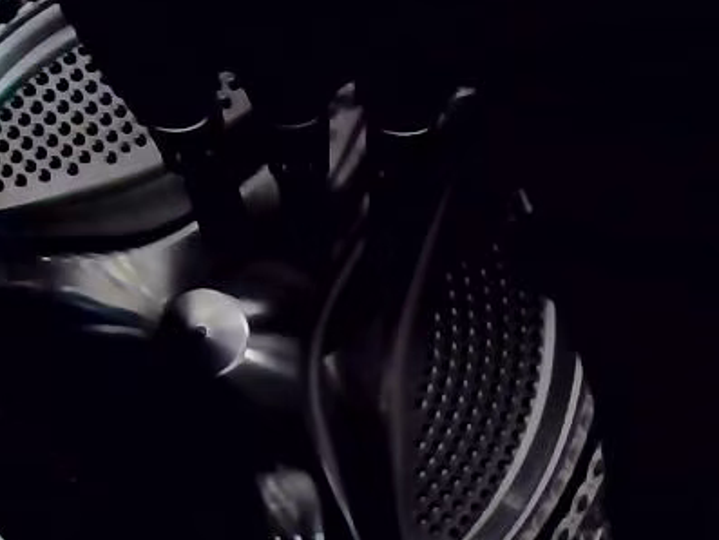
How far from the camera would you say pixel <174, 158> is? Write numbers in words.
Fifteen centimetres.

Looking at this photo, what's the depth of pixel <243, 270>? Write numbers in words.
Seventeen centimetres.

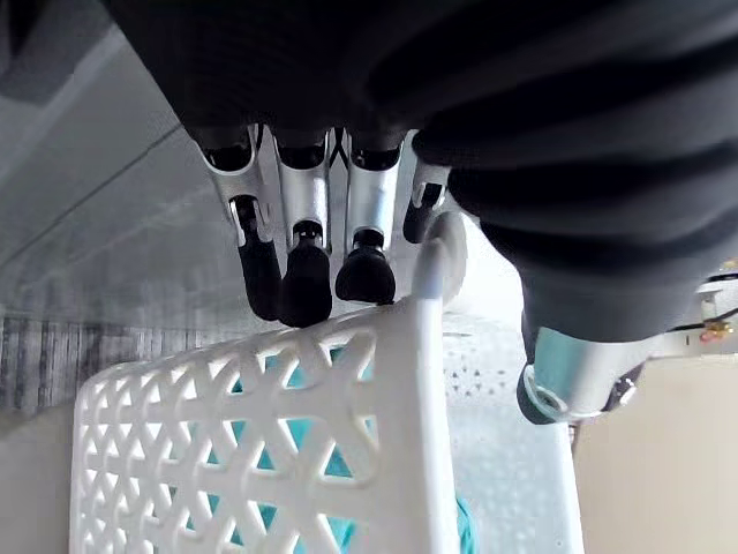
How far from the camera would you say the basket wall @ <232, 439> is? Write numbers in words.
Twelve centimetres.

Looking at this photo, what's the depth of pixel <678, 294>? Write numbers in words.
Six centimetres.

